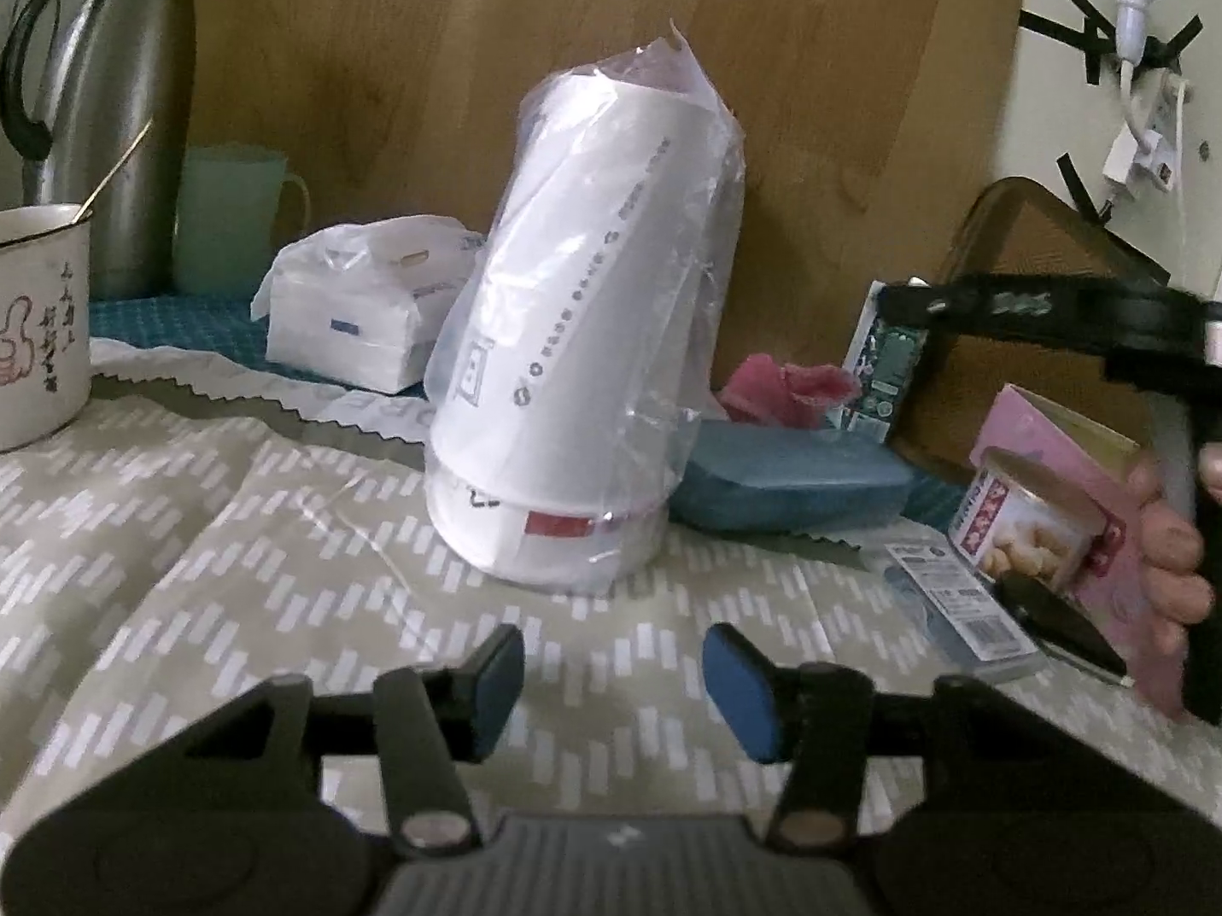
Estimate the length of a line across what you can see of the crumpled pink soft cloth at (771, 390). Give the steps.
Physical span ≈ 6.1 cm
Edge pixels: (725, 383), (843, 401)
Span in pixels = √((843 - 725)² + (401 - 383)²) = 119 px
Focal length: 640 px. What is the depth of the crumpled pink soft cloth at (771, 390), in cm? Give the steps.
Distance = focal length · physical span / span in pixels = 640 · 6.1 / 119 = 32.8 cm
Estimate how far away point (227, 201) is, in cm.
33.7
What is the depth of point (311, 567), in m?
0.17
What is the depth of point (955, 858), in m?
0.05
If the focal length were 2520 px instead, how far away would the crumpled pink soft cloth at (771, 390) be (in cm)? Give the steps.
Distance = focal length · physical span / span in pixels = 2520 · 6.1 / 119 = 129.2 cm
